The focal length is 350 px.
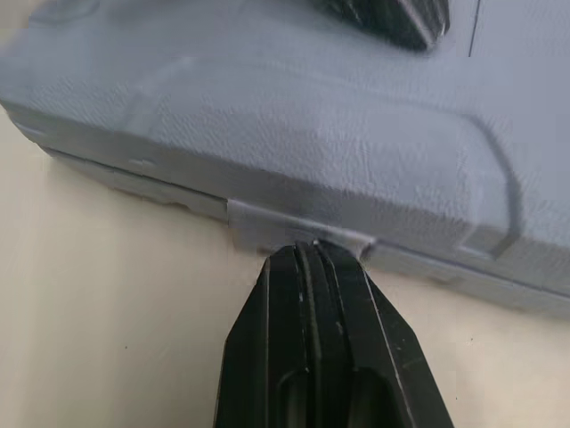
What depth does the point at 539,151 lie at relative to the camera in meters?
0.075

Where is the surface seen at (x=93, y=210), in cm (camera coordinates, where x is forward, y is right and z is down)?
(12.6, -7.0, -0.1)

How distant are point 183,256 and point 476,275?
87 mm

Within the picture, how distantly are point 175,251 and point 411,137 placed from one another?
0.080 meters

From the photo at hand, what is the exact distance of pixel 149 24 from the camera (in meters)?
0.095

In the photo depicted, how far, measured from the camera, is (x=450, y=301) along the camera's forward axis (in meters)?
0.105

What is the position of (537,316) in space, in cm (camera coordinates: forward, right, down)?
(10.1, 7.4, 3.0)

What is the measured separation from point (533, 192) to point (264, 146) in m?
0.057

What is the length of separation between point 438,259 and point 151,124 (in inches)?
3.05

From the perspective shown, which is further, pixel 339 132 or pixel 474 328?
pixel 474 328

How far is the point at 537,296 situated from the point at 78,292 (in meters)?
0.135

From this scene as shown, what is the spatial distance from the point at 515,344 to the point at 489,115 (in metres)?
0.065

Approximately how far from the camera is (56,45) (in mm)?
94

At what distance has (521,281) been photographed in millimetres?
85

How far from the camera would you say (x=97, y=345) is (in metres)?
0.103

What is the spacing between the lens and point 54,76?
90 mm

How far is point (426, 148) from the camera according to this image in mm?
75

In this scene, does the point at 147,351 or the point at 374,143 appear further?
the point at 147,351

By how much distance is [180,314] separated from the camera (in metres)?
0.105

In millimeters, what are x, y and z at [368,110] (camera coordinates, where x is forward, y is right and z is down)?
(79, 19, -24)
